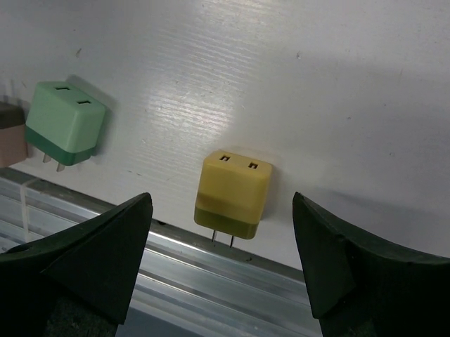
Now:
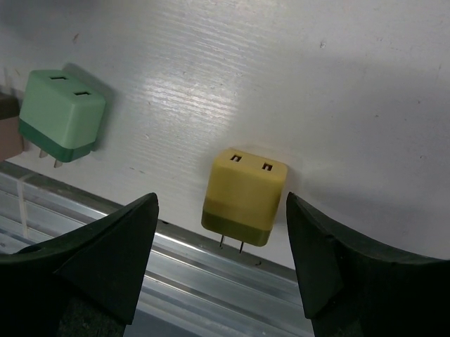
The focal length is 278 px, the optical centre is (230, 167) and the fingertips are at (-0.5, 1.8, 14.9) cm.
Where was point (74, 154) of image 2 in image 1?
[76, 158]
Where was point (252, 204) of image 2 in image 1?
[239, 200]
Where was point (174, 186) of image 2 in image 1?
[169, 187]
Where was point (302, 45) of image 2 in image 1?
[281, 55]
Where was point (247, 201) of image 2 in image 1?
[236, 197]
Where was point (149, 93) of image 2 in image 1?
[145, 101]
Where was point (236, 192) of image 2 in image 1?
[225, 188]
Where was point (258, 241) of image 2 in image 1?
[246, 235]
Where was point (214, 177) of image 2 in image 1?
[205, 176]
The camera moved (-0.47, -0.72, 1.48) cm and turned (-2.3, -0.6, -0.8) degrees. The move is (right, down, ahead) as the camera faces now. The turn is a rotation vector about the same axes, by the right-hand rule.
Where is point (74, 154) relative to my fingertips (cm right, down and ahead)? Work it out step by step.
Same point in image 1: (76, 158)
Lens distortion: small
Without the rotation = (76, 158) rotated by (2.3, 0.6, 0.8) degrees = (80, 145)
Shift in y = 145 − 154 = -9 px, too small to triangulate
Depth by eye ≈ 17.6 cm
Right of the camera = (x − centre x) × depth / focal length = (74 − 230) × 17.6 / 278 = -9.9 cm
Down from the camera = (y − centre y) × depth / focal length = (154 − 167) × 17.6 / 278 = -0.8 cm
From the fingertips = (right, down, depth) − fingertips = (-9.9, -0.8, 17.6) − (-0.5, 1.8, 14.9) = (-9.4, -2.6, 2.7) cm
Between the fingers? no
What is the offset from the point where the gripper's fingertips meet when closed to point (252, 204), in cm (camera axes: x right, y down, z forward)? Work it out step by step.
Same point in image 1: (239, 200)
Lens distortion: small
Without the rotation = (239, 200) rotated by (2.3, 0.6, 0.8) degrees = (241, 189)
Shift in y = 189 − 204 = -15 px
Pixels from centre = 189 − 167 = 22 px
Depth = (focal length × move down − pixels from centre × move ahead) / shift = (278 × (-0.72) − 22 × 1.48) / (-15) = (-200.16 − 32.56) / (-15) = -232.72 / (-15) = 15.5 cm
Right of the camera = (x − centre x) × depth / focal length = (252 − 230) × 15.5 / 278 = 1.2 cm
Down from the camera = (y − centre y) × depth / focal length = (204 − 167) × 15.5 / 278 = 2.1 cm
From the fingertips = (right, down, depth) − fingertips = (1.2, 2.1, 15.5) − (-0.5, 1.8, 14.9) = (1.7, 0.3, 0.6) cm
Between the fingers? yes
